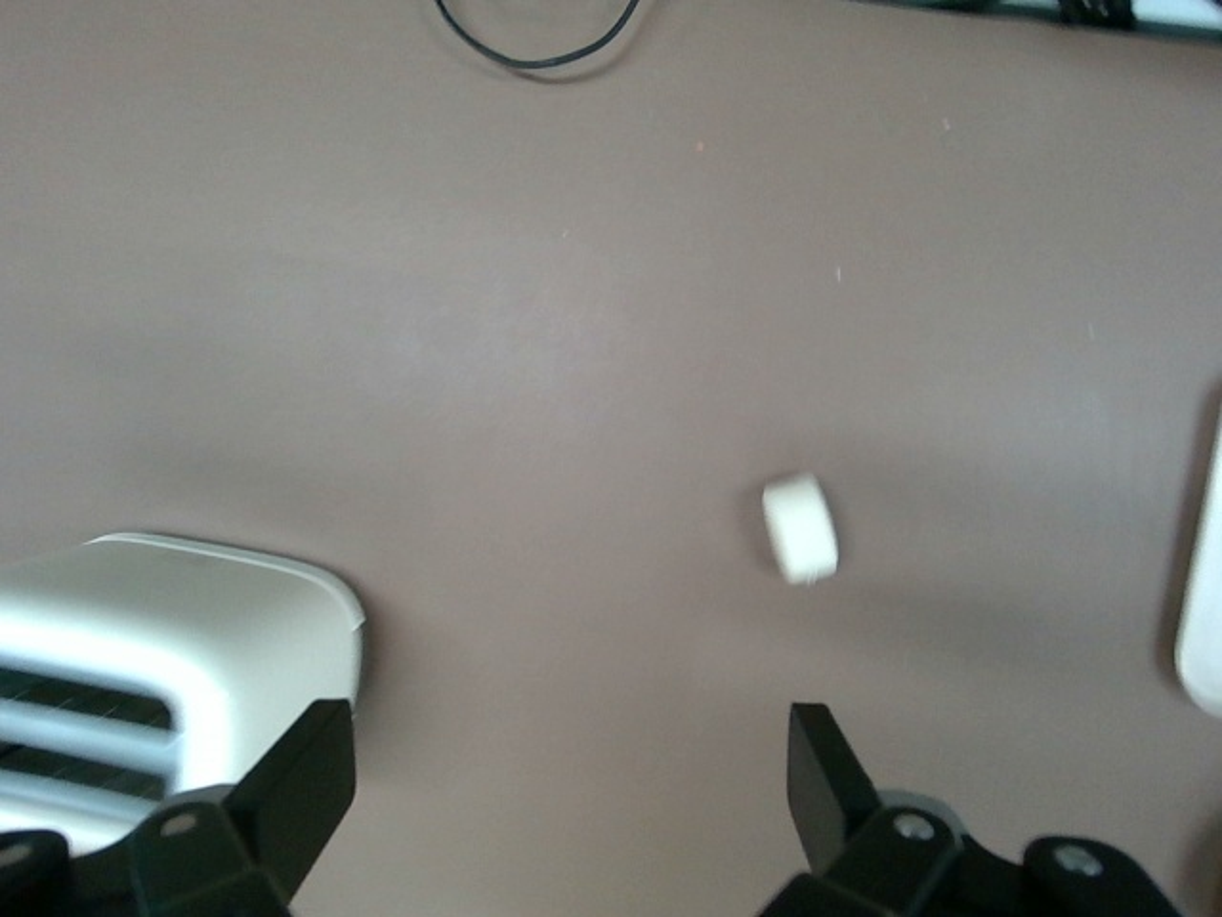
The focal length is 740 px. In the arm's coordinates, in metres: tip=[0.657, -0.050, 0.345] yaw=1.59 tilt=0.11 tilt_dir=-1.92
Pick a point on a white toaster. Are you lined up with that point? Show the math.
White toaster: at (163, 660)
Where the gripper would land: (653, 531)
Offset right in the picture ~ -0.251 m
Offset up in the picture ~ -0.047 m
Picture right, in the arm's axes = (cos(yaw), sin(yaw)) = (cos(1.59), sin(1.59)) = (-0.019, 1.000)
Picture up, in the arm's axes = (-sin(yaw), cos(yaw)) = (-1.000, -0.019)
Move = offset right * picture right + offset up * picture up = -0.251 * (-0.019, 1.000) + (-0.047) * (-1.000, -0.019) = (0.052, -0.250) m
Goal = tip + move = (0.657, -0.050) + (0.052, -0.250) = (0.709, -0.300) m
Length of the move = sqrt(0.052**2 + (-0.250)**2) = 0.255 m
Lined up (within 0.02 m)? 0.255 >= 0.02, so no
